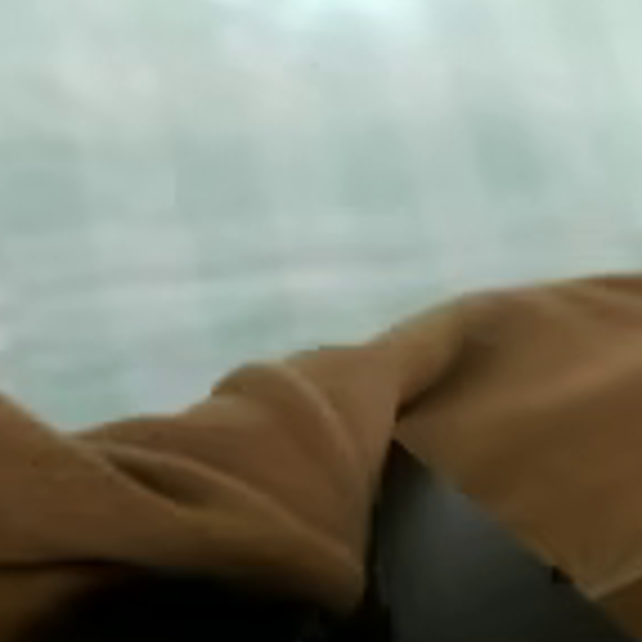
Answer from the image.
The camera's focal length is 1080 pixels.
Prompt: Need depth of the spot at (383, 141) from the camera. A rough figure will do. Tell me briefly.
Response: The estimated depth of the spot at (383, 141) from the camera is 50 cm.

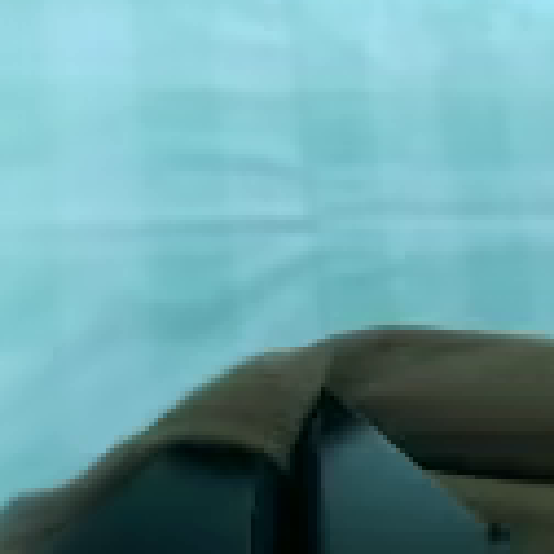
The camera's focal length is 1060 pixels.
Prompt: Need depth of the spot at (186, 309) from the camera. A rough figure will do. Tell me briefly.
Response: The estimated depth of the spot at (186, 309) from the camera is 46 cm.

